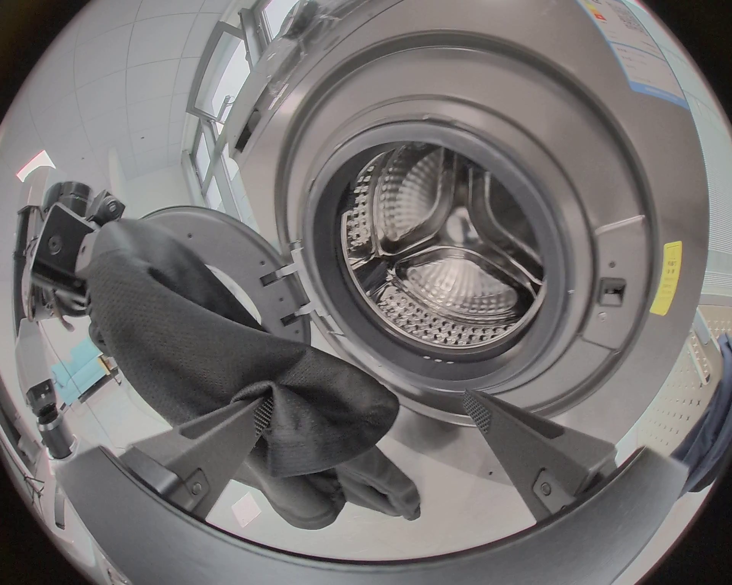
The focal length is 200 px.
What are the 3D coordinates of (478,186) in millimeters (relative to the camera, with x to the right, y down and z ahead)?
(217, -205, 328)

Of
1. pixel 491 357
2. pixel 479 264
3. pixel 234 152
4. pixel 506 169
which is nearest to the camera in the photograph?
pixel 506 169

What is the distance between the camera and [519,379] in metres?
0.160

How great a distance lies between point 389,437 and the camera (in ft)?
1.514

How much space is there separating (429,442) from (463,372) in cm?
22.2

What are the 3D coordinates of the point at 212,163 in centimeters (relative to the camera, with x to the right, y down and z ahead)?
(-205.2, -169.6, 191.0)

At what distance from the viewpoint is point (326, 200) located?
0.769ft

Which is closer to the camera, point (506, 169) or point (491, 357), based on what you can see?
point (506, 169)

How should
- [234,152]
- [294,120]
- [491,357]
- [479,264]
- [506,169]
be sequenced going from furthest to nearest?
[479,264], [234,152], [491,357], [294,120], [506,169]

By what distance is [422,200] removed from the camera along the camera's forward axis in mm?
426

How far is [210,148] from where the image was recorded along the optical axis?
1.814 metres

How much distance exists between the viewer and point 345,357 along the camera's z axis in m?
0.376

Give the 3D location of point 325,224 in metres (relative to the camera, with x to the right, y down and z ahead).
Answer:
(-0.059, -0.097, 0.272)

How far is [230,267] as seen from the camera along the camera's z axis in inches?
10.61

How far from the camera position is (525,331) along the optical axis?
0.187 m

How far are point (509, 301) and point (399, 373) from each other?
319mm

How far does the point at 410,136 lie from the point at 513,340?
9.55 inches

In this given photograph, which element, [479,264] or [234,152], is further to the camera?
[479,264]

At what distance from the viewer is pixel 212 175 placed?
2166mm

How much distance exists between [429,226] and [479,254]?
0.130m

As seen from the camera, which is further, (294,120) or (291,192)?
(291,192)

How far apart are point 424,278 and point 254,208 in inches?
17.24

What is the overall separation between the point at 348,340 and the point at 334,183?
0.243m
